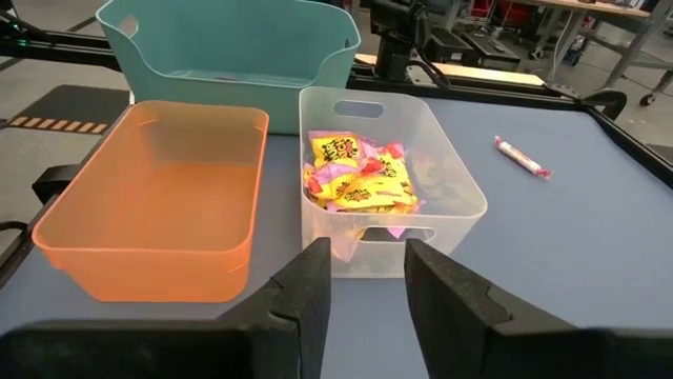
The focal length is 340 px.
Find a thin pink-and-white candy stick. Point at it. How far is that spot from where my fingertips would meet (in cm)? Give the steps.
Where the fingertips would meet: at (371, 249), depth ≈ 10.9 cm
Thin pink-and-white candy stick: at (506, 147), depth ≈ 47.2 cm
Forward = object depth - fingertip depth = 47.2 - 10.9 = 36.3 cm
Right of the fingertips ≈ 22.3 cm
Down from the fingertips ≈ -7.8 cm
Total distance = √(forward² + right² + down²) = √(36.3² + 22.3² + (-7.8)²) = 43.3 cm
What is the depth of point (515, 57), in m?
2.068
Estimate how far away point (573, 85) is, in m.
3.225
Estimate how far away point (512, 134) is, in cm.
52.3
